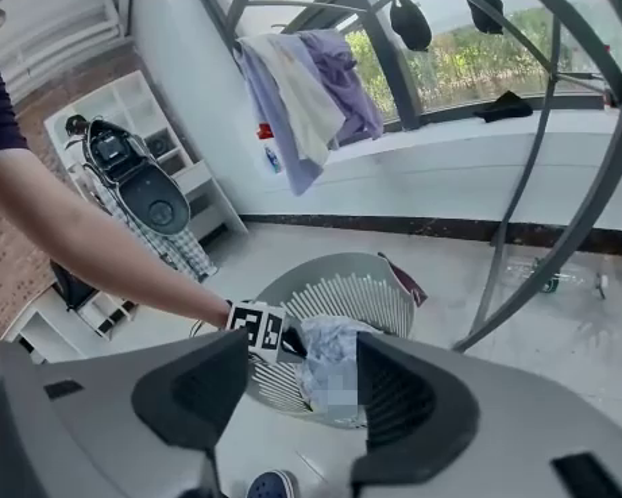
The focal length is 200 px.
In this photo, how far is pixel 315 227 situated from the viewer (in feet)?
4.339

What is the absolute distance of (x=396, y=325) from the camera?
1.434 feet

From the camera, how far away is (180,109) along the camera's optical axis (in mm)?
1472

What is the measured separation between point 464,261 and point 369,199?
470 millimetres

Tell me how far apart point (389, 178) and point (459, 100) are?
49.7 cm

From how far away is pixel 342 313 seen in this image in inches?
21.77

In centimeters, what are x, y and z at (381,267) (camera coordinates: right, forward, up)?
(14.4, 40.7, -4.0)

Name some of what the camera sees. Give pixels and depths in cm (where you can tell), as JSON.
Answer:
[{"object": "grey tubular drying rack", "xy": [551, 166]}, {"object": "basket", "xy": [348, 294], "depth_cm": 51.6}]

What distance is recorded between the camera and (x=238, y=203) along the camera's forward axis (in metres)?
1.941

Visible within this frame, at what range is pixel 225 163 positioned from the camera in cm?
157.2

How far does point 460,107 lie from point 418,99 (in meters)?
0.204

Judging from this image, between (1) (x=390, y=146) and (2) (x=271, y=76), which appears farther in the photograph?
(1) (x=390, y=146)

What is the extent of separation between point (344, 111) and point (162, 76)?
6.740 feet

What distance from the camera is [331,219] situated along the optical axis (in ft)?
3.831

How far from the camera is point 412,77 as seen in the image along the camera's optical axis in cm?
67.8

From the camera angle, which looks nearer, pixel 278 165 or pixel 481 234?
pixel 481 234

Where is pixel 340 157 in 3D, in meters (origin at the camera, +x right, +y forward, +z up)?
(0.139, 0.879, 0.422)

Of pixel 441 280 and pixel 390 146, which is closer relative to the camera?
pixel 441 280
